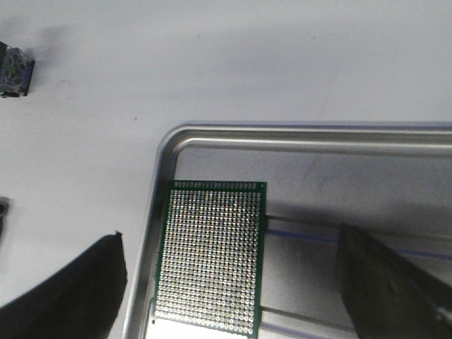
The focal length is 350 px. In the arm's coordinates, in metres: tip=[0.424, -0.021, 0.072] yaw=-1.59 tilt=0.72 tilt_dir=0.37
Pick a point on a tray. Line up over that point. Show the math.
Tray: pixel (382, 180)
Where the gripper would land: (274, 260)
Error right in the image: about 0.054 m
Error up in the image: about 0.036 m
Image right, in the arm's axes = (cos(yaw), sin(yaw)) = (cos(-1.59), sin(-1.59)) = (-0.019, -1.000)
Image up, in the arm's axes = (-sin(yaw), cos(yaw)) = (1.000, -0.019)
Move = error right * image right + error up * image up = 0.054 * (-0.019, -1.000) + 0.036 * (1.000, -0.019) = (0.035, -0.055) m
Goal = tip + move = (0.424, -0.021) + (0.035, -0.055) = (0.459, -0.076) m
Length of the move = sqrt(0.035^2 + (-0.055)^2) = 0.065 m
Already lined up (within 0.02 m)? 0.065 >= 0.02, so no
